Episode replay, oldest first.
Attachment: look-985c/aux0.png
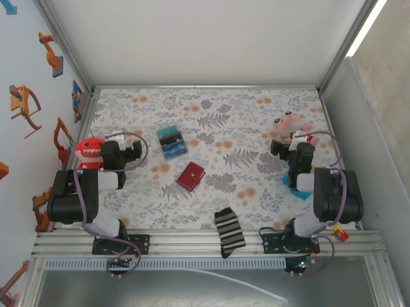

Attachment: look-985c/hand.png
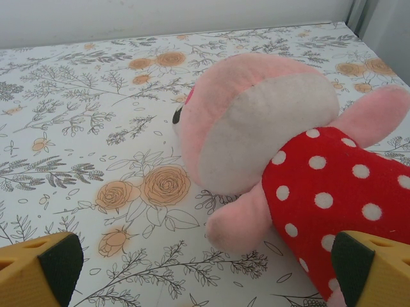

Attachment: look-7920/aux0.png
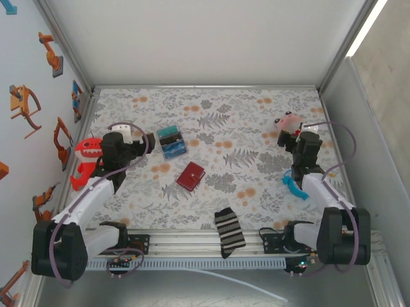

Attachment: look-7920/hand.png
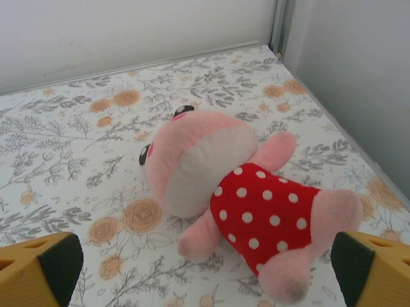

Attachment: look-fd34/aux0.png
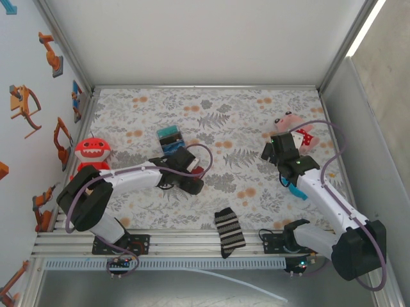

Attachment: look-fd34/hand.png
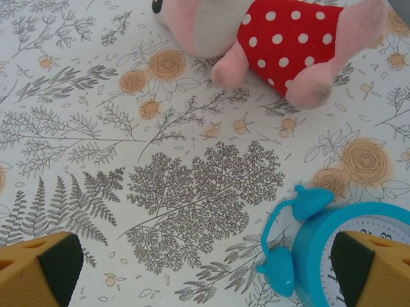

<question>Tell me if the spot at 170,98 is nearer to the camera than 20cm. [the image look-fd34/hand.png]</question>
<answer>No.</answer>
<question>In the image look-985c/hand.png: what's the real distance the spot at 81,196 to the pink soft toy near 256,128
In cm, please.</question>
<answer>approx 14.8cm</answer>
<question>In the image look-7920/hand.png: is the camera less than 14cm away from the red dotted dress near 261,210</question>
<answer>No.</answer>
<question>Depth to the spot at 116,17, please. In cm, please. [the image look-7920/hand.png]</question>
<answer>I'd estimate 42.5cm.</answer>
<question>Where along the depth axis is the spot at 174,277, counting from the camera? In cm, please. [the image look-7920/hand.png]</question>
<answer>Depth: 22.3cm.</answer>
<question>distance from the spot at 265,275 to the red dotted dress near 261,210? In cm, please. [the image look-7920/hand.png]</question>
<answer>I get 4.7cm.</answer>
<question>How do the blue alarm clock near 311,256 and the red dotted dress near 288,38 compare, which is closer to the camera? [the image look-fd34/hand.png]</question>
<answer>Pretty sure it's the blue alarm clock.</answer>
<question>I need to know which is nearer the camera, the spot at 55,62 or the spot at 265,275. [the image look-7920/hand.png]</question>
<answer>The spot at 265,275 is in front.</answer>
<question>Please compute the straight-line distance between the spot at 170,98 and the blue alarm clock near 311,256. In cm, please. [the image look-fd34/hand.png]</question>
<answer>Roughly 19.1cm.</answer>
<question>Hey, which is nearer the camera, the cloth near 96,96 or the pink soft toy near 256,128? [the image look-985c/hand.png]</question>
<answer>The pink soft toy is closer to the camera.</answer>
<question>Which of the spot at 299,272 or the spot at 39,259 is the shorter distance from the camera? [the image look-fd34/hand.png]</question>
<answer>The spot at 39,259 is closest.</answer>
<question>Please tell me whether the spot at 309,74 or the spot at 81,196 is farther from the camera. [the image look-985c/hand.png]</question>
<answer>My answer is the spot at 81,196.</answer>
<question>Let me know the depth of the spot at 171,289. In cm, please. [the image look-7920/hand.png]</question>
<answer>Depth: 21.7cm.</answer>
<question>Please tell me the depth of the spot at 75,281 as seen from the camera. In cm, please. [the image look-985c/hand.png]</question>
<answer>The spot at 75,281 sits about 9.2cm away.</answer>
